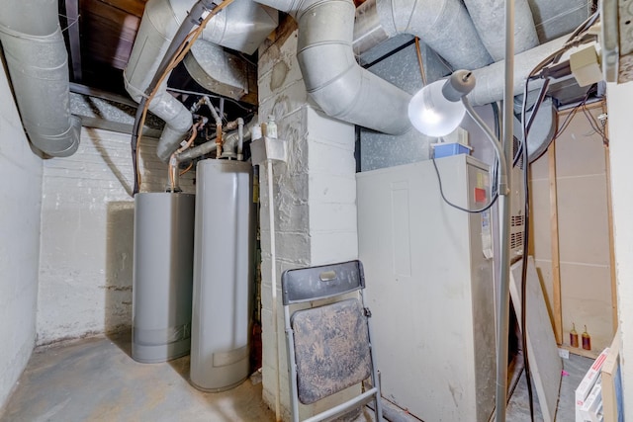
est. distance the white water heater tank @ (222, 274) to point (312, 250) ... 0.71 metres
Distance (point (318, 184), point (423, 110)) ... 0.72 metres
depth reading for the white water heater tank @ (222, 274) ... 2.04 metres
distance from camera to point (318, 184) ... 1.71 metres
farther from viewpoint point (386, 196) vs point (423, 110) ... Point (386, 196)
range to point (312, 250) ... 1.67 metres
